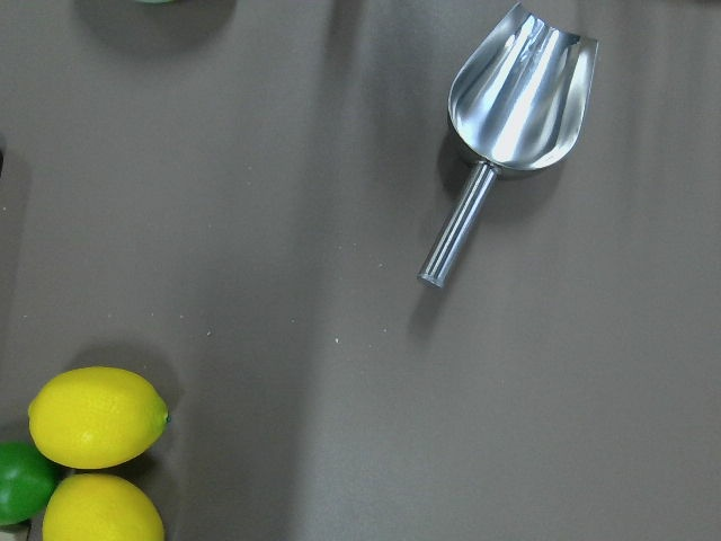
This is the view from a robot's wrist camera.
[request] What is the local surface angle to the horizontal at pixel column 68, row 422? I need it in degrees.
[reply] 6 deg.
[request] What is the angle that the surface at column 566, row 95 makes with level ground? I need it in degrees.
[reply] 36 deg.
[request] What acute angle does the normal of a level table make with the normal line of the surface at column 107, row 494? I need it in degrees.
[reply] 68 deg.
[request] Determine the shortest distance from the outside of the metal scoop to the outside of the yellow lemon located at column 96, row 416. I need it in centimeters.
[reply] 19.5 centimetres.
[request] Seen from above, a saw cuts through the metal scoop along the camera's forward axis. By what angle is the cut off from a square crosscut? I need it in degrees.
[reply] 66 deg.
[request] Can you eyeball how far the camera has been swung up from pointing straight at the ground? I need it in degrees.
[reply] 5 deg.
